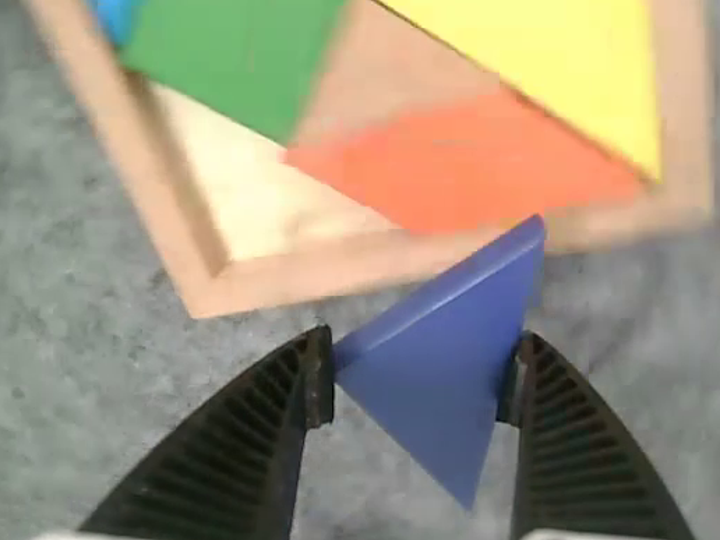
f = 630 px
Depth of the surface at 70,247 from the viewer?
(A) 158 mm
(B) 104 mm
(A) 158 mm
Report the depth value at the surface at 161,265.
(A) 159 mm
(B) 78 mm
(A) 159 mm
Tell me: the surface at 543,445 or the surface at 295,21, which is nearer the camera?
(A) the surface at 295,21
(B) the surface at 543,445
(B) the surface at 543,445
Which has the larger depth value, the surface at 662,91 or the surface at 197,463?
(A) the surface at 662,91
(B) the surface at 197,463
(A) the surface at 662,91
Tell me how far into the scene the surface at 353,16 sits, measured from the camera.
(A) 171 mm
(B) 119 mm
(B) 119 mm
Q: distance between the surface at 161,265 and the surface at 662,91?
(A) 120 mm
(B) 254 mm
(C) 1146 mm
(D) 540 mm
(A) 120 mm
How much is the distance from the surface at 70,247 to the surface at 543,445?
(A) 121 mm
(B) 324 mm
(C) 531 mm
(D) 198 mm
(A) 121 mm
